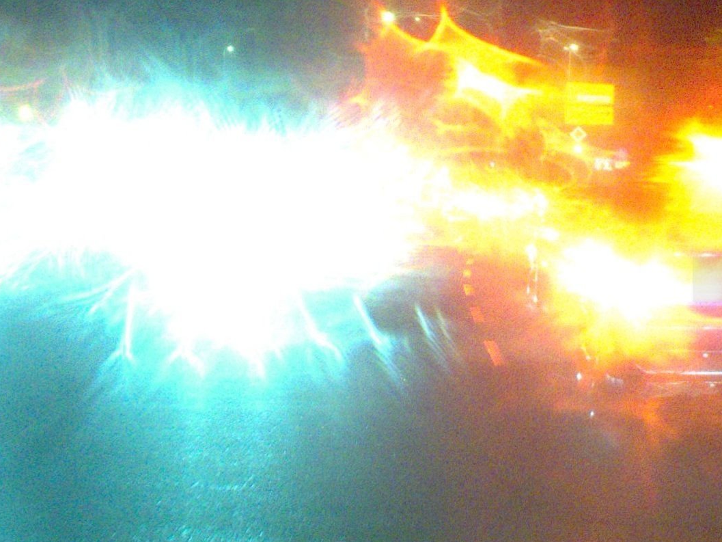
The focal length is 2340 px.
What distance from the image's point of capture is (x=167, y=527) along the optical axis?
10249mm

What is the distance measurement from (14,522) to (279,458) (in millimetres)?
2630

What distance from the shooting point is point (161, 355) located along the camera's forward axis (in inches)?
785

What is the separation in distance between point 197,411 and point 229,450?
8.06 feet

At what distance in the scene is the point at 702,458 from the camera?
504 inches

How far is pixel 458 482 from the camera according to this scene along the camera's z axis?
39.8 ft

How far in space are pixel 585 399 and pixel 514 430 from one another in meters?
1.89

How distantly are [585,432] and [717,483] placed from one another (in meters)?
0.80

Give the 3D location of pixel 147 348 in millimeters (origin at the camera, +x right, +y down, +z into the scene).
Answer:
(-1871, 677, 20613)

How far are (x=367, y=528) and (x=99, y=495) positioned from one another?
1.71 m

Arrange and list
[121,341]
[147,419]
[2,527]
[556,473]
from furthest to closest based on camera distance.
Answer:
[121,341] > [147,419] > [556,473] > [2,527]

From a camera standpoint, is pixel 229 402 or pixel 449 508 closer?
pixel 449 508

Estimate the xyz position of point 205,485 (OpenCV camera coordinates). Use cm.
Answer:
(-78, 107, 1183)

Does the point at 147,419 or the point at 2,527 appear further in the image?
the point at 147,419

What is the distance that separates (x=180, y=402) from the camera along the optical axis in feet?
53.3

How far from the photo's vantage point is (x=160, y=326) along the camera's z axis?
24120 millimetres

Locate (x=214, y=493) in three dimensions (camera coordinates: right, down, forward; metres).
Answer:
(-0.71, 1.07, 11.35)

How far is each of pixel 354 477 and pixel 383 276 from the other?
35.4m

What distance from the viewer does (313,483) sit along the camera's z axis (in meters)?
11.9

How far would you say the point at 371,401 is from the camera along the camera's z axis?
16.2m

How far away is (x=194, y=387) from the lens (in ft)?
56.6

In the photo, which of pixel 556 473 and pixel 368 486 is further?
pixel 556 473

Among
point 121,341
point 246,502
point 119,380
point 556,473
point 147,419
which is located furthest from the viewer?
point 121,341
